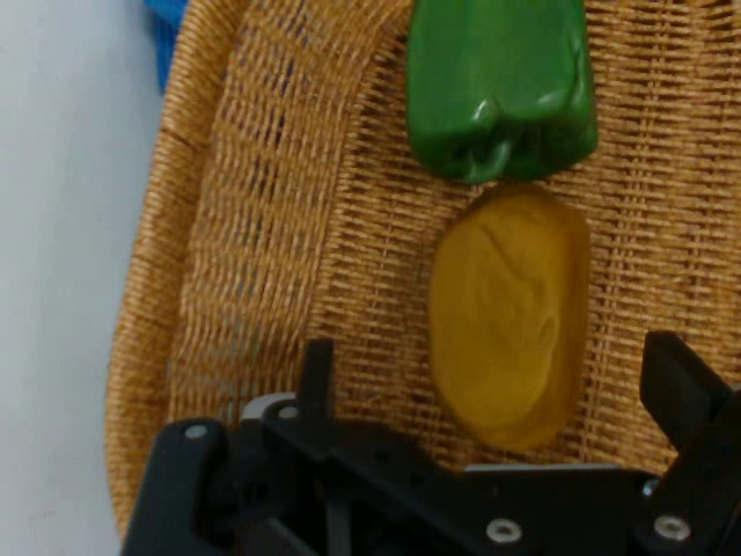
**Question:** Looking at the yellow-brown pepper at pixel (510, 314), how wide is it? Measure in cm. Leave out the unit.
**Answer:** 5.4

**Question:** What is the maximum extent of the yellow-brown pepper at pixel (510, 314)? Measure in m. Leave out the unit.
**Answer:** 0.087

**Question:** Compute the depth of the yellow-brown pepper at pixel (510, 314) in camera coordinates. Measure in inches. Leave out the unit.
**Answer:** 8.6

